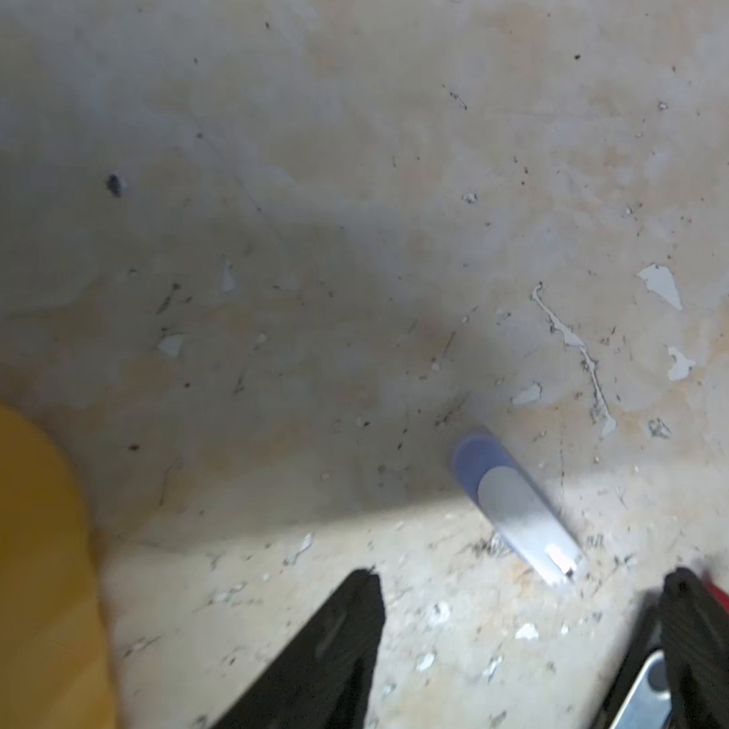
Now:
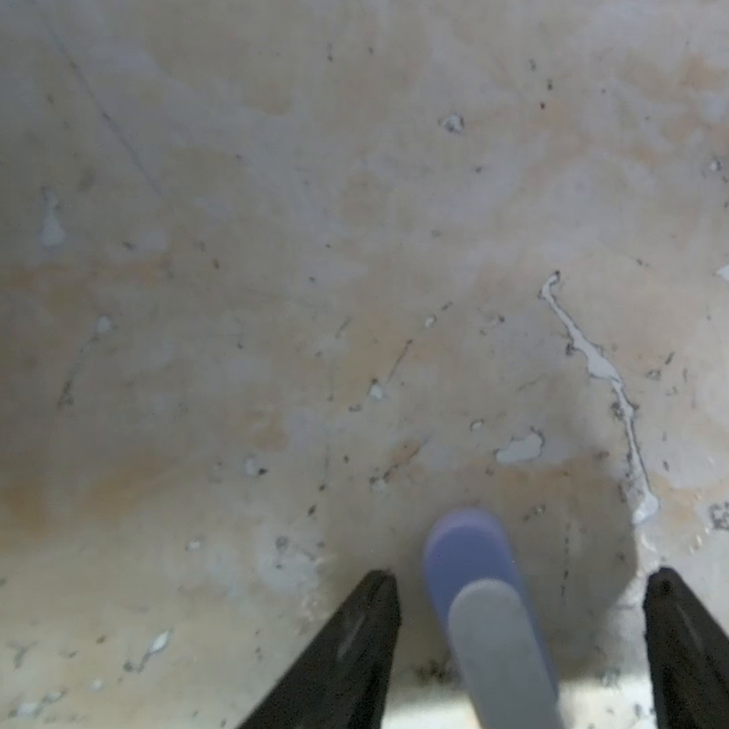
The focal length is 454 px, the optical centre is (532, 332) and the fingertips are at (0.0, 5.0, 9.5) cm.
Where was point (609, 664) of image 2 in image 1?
[595, 531]
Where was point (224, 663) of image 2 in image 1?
[349, 555]
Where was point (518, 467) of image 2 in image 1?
[527, 406]
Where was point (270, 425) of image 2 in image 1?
[370, 393]
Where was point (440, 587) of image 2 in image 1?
[469, 477]
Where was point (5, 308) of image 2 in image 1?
[199, 333]
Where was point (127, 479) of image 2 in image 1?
[281, 437]
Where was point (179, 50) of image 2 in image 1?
[302, 166]
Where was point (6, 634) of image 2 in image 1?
[205, 548]
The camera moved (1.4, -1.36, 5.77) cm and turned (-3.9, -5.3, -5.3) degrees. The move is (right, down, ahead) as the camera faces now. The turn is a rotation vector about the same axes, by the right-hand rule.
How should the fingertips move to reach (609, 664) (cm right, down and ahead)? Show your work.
In image 1: (595, 531)
Lens distortion: small
With the camera's turn undone = (595, 531) rotated by (3.9, 5.3, 5.3) degrees = (619, 505)
Disparity in y = 505 − 664 = -159 px
Pixels from centre = 505 − 332 = 173 px
Depth = (focal length × move down − pixels from centre × move ahead) / disparity = (454 × (-1.36) − 173 × 5.77) / (-159) = (-617.44 − 998.21) / (-159) = -1615.65 / (-159) = 10.2 cm
Right of the camera ≈ 1.8 cm
Down from the camera ≈ 7.0 cm
Offset = (right, down, depth) − fingertips = (1.8, 7.0, 10.2) − (0.0, 5.0, 9.5) = (1.8, 2.0, 0.7) cm
Would closing now pinch that exact spot? no
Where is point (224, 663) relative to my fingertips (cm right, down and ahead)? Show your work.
In image 1: (349, 555)
Lens distortion: small
With the camera's turn undone = (349, 555) rotated by (3.9, 5.3, 5.3) degrees = (384, 497)
Disparity in y = 497 − 663 = -166 px
Pixels from centre = 497 − 332 = 165 px
Depth = (focal length × move down − pixels from centre × move ahead) / disparity = (454 × (-1.36) − 165 × 5.77) / (-166) = (-617.44 − 952.05) / (-166) = -1569.49 / (-166) = 9.5 cm
Right of the camera ≈ -6.4 cm
Down from the camera ≈ 6.5 cm
Offset = (right, down, depth) − fingertips = (-6.4, 6.5, 9.5) − (0.0, 5.0, 9.5) = (-6.4, 1.5, 0.0) cm
Would closing now pinch that exact spot? no
